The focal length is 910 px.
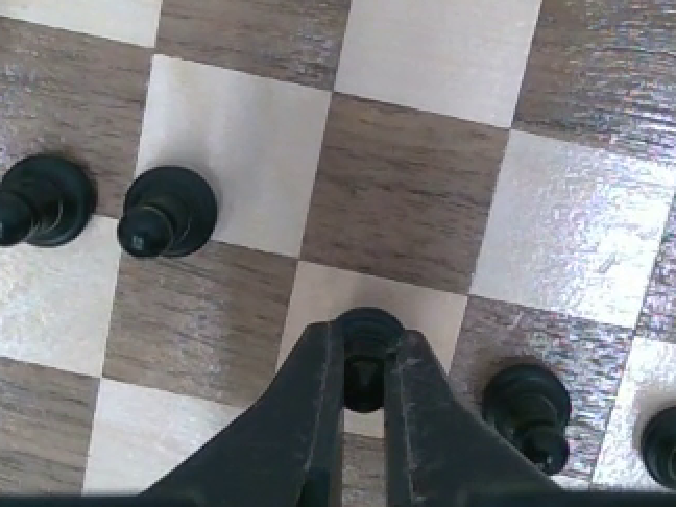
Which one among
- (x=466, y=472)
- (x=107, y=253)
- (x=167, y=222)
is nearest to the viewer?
(x=466, y=472)

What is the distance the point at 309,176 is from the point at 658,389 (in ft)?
0.24

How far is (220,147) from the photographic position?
155 mm

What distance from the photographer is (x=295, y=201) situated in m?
0.16

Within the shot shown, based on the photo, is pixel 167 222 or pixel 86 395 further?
pixel 86 395

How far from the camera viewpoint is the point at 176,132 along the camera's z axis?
0.15 m

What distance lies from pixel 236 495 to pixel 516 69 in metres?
0.10

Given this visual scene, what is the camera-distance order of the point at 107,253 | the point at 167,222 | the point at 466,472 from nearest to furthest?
the point at 466,472 → the point at 167,222 → the point at 107,253

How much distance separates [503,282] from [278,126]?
0.156 feet

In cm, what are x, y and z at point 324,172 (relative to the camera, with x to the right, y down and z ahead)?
(-0.2, -1.4, 15.5)

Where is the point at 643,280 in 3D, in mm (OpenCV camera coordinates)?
(54, 5, 156)

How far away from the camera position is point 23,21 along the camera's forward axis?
152mm

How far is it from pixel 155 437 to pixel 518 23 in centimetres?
9.8

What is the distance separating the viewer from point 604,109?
0.15 m

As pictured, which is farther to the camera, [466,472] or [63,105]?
[63,105]

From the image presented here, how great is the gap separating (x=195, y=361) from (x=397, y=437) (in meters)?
0.07

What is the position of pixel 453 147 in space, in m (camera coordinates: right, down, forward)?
(0.020, -0.018, 0.153)

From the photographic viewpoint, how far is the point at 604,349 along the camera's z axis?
15.9cm

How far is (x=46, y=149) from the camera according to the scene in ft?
0.51

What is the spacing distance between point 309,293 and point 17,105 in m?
0.06

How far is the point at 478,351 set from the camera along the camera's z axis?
161 mm

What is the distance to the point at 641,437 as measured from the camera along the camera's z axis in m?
0.16

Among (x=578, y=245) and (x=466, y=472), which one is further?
(x=578, y=245)
